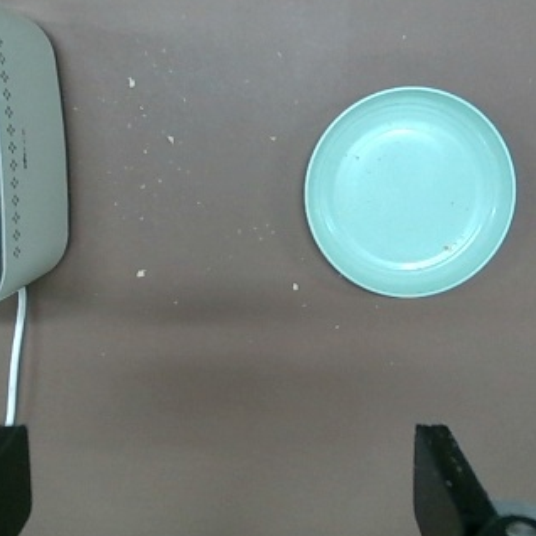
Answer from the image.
**Question:** The toaster doesn't move. Which way, right or left, does the pale green plate @ (410, 191) need to travel in the image to reach it?
**Answer:** left

**Question:** Looking at the gripper camera image, is the pale green plate @ (410, 191) narrower than 300 mm?
**Answer:** yep

